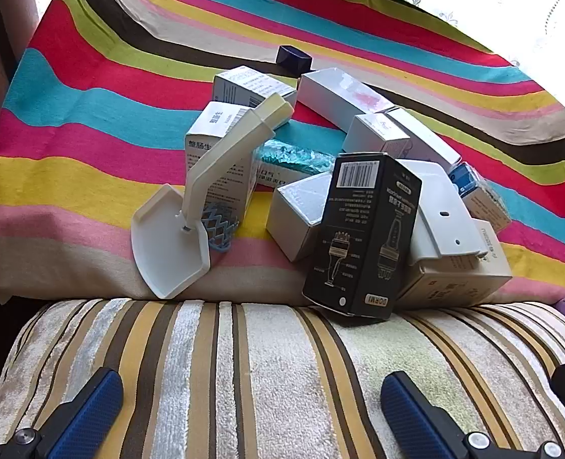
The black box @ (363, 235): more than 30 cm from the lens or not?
No.
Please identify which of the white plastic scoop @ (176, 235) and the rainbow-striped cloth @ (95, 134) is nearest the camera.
The white plastic scoop.
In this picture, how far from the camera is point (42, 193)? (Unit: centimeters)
16.2 cm.
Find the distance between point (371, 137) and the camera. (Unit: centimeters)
25.6 cm.
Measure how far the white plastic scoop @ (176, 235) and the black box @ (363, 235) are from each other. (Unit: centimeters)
10.2 cm.
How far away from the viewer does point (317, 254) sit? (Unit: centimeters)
17.3 cm.
